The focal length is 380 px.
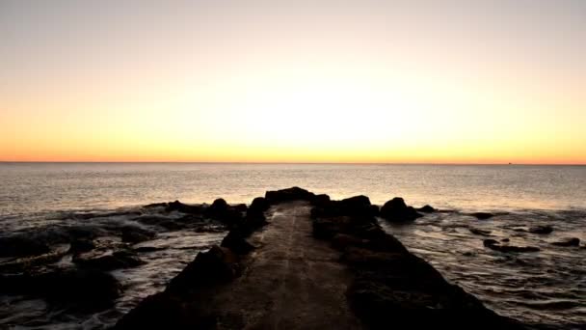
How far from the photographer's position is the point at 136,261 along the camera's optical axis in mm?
16062

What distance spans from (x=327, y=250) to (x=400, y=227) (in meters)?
16.0

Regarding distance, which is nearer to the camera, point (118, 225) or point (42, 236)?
point (42, 236)

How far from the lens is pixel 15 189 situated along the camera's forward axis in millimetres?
61094

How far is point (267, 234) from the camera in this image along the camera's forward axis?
53.7ft

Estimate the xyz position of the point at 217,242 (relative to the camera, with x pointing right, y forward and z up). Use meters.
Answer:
(-4.38, 21.78, -4.49)

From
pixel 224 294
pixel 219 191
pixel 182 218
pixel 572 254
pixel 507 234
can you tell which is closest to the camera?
pixel 224 294

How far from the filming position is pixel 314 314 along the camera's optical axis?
777 cm

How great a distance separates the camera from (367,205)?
29703 mm

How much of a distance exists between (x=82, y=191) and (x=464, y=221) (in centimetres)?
5555

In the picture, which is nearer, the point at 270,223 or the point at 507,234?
the point at 270,223

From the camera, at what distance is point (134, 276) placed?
14203mm

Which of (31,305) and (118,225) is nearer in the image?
(31,305)

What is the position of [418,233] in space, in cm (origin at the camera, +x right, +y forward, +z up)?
(859, 2570, -464)

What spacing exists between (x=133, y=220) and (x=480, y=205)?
38.9 meters

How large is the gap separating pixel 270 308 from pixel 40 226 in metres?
26.3

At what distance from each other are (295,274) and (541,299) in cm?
848

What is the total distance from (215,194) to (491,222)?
41502 mm

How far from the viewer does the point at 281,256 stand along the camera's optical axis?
41.5 ft

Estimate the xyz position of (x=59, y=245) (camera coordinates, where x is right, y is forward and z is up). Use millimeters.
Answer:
(-12546, 20203, -4320)

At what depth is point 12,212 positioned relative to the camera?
35.1 meters

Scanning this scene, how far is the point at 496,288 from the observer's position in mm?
13508

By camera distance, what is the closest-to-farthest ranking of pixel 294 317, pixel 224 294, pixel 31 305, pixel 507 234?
pixel 294 317, pixel 224 294, pixel 31 305, pixel 507 234
